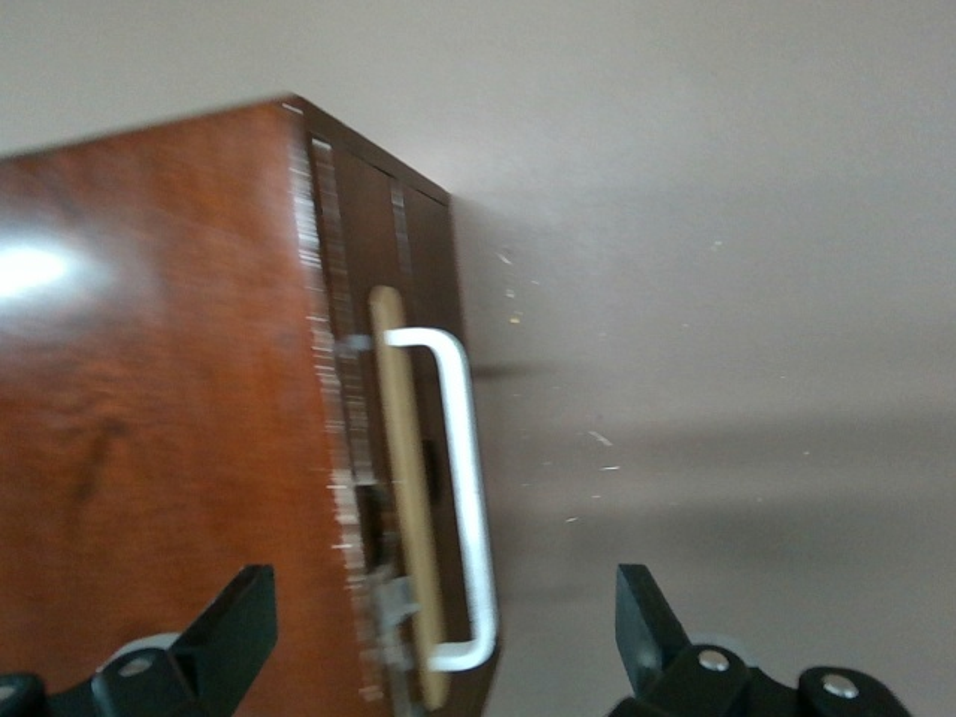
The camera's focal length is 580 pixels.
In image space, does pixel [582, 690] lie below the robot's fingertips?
Yes.

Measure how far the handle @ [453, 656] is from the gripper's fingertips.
The gap is 12.8 centimeters.

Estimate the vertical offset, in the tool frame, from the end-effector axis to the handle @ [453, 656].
Move the gripper 8.3 centimeters down.

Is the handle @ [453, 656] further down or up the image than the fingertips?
The handle @ [453, 656] is further down in the image.

